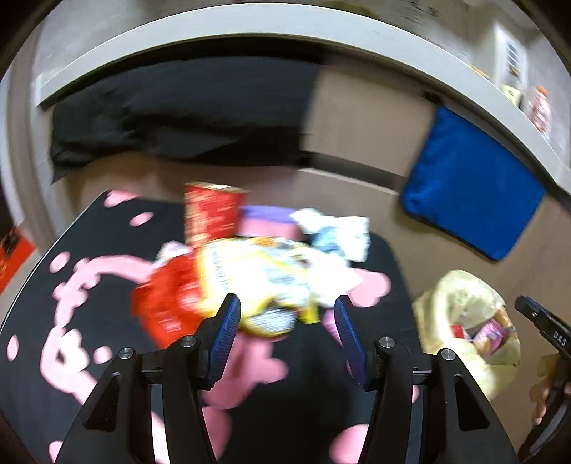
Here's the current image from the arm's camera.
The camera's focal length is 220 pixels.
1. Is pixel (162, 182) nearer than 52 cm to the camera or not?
yes
